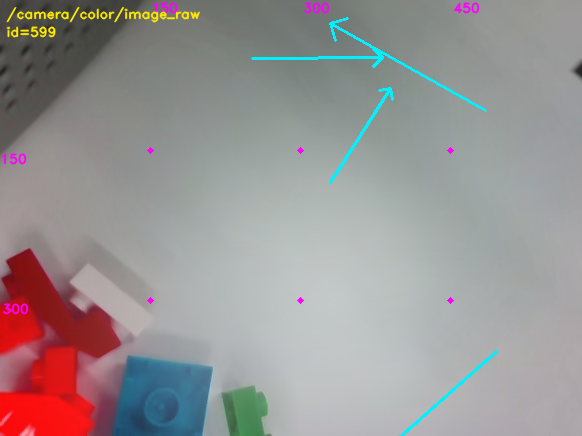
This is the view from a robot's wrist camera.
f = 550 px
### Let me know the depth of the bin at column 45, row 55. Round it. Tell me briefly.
Roughly 0.19 m.

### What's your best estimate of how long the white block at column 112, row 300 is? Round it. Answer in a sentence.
I'd guess 0.03 m.

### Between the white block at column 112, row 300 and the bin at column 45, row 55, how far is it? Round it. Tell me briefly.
0.09 m or so.

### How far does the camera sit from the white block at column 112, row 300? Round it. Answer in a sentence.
The white block at column 112, row 300 sits about 0.20 m away.

